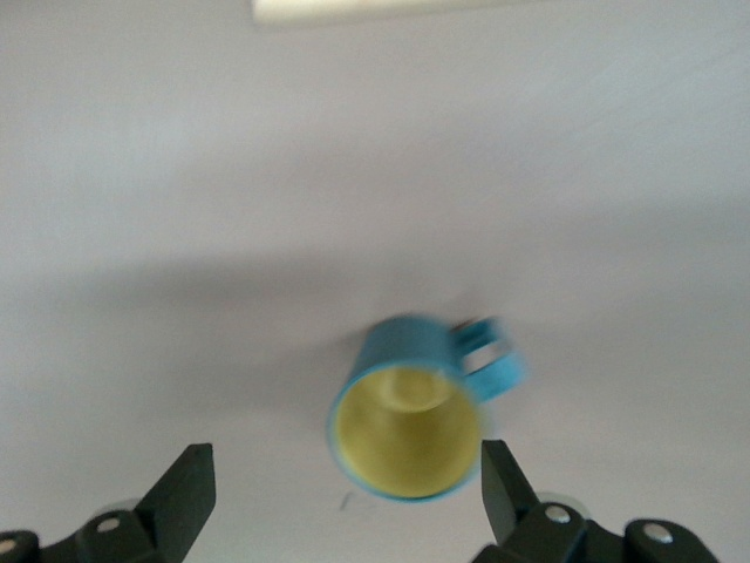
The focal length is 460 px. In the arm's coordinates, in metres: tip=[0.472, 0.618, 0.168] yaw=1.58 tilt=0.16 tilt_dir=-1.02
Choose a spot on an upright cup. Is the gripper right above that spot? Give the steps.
Upright cup: at (413, 411)
Where the gripper would land: (380, 355)
Gap right in the picture ≈ 0.016 m
Gap up in the picture ≈ -0.060 m
Picture right, in the arm's axes = (cos(yaw), sin(yaw)) = (cos(1.58), sin(1.58)) = (-0.009, 1.000)
Picture up, in the arm's axes = (-sin(yaw), cos(yaw)) = (-1.000, -0.009)
Move = gap right * picture right + gap up * picture up = 0.016 * (-0.009, 1.000) + (-0.060) * (-1.000, -0.009) = (0.060, 0.017) m
Goal = tip + move = (0.472, 0.618) + (0.060, 0.017) = (0.532, 0.635) m
Distance to move = sqrt(0.060^2 + 0.017^2) = 0.062 m
Lined up (within 0.02 m)? 0.062 >= 0.02, so no
